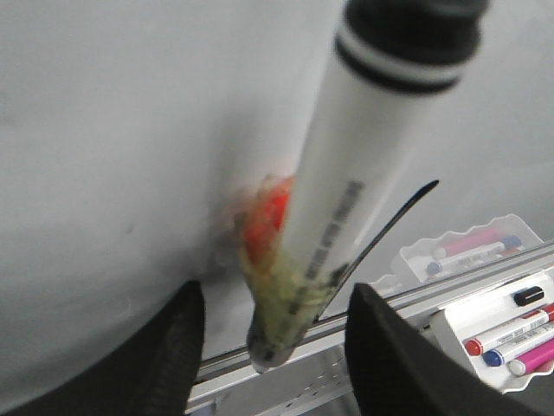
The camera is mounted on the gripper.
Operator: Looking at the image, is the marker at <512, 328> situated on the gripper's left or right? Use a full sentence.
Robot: To bring the tool in line with the marker at <512, 328>, nudge it right.
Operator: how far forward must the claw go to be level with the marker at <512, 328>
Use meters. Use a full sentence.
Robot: For the fingertips to be even with the marker at <512, 328>, the arm must advance 0.26 m.
